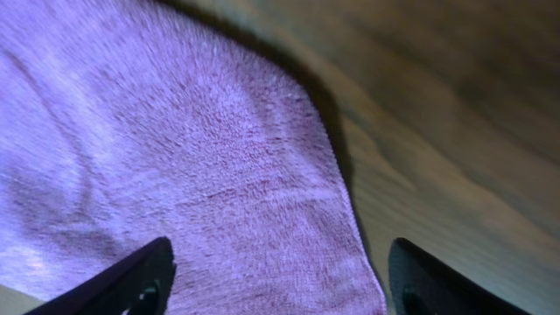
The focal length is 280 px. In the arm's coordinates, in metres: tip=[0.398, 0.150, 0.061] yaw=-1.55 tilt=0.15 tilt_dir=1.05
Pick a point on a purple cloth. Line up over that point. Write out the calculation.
Purple cloth: at (164, 141)
Going straight down, the gripper lands at: (293, 175)
Error right in the image ≈ -0.075 m
Error up in the image ≈ 0.016 m
Image right, in the arm's axes = (cos(yaw), sin(yaw)) = (cos(-1.55), sin(-1.55)) = (0.021, -1.000)
Image up, in the arm's axes = (-sin(yaw), cos(yaw)) = (1.000, 0.021)
Move = error right × image right + error up × image up = -0.075 × (0.021, -1.000) + 0.016 × (1.000, 0.021) = (0.014, 0.075) m
Goal = tip + move = (0.398, 0.150) + (0.014, 0.075) = (0.412, 0.225) m
Distance to move = √(0.014² + 0.075²) = 0.076 m
Lined up to begin with (within 0.02 m)? 0.076 ≥ 0.02, so no
